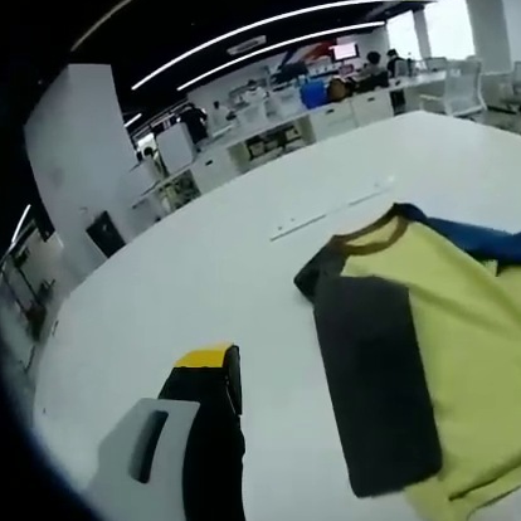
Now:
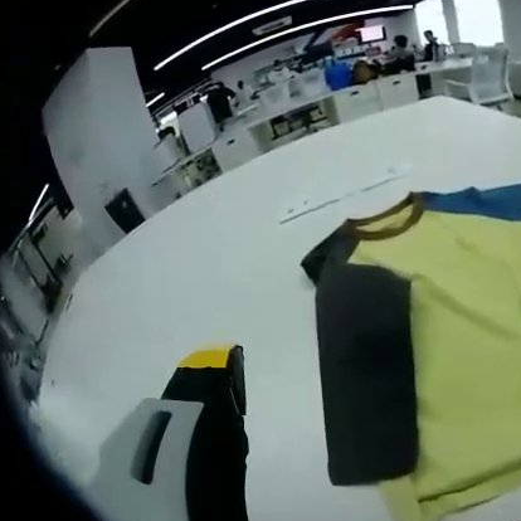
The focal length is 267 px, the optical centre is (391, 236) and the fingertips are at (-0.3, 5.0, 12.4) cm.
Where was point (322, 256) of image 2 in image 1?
[315, 271]
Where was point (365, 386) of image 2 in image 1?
[377, 394]
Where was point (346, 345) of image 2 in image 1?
[352, 355]
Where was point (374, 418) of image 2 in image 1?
[391, 424]
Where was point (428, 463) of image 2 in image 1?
[451, 460]
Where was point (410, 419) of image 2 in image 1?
[429, 421]
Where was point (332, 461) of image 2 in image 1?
[353, 473]
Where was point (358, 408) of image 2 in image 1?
[372, 416]
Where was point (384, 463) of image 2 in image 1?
[407, 468]
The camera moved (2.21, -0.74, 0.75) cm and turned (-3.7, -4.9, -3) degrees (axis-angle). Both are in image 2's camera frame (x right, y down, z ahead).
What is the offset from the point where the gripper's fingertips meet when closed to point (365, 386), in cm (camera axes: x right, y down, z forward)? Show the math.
Match in image 1: (377, 394)
Lens distortion: noticeable, but triangulation still works here
Without the rotation = (377, 394) rotated by (3.7, 4.9, 3) degrees = (392, 371)
Shift in x = 392 - 365 = 27 px
Pixels from centre = 392 - 391 = 1 px
Depth = (focal length * move right - pixels from centre * move ahead) / shift = (267 * 2.21 - 1 * 0.75) / 27 = (590.07 - 0.75) / 27 = 589.32 / 27 = 21.8 cm
Right of the camera ≈ -2.4 cm
Down from the camera ≈ 13.9 cm
From the fingertips = (right, down, depth) - fingertips = (-2.4, 13.9, 21.8) - (-0.3, 5.0, 12.4) = (-2.1, 8.9, 9.4) cm
Is that point where the fingertips would close? no
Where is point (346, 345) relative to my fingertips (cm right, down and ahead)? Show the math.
Match in image 1: (352, 355)
Lens distortion: small
Without the rotation = (352, 355) rotated by (3.7, 4.9, 3) degrees = (370, 332)
Shift in x = 370 - 346 = 24 px
Pixels from centre = 370 - 391 = -21 px
Depth = (focal length * move right - pixels from centre * move ahead) / shift = (267 * 2.21 - (-21) * 0.75) / 24 = (590.07 - (-15.75)) / 24 = 605.82 / 24 = 25.2 cm
Right of the camera ≈ -4.5 cm
Down from the camera ≈ 11.0 cm
From the fingertips = (right, down, depth) - fingertips = (-4.5, 11.0, 25.2) - (-0.3, 5.0, 12.4) = (-4.2, 6.0, 12.8) cm
Is that point where the fingertips would close? no
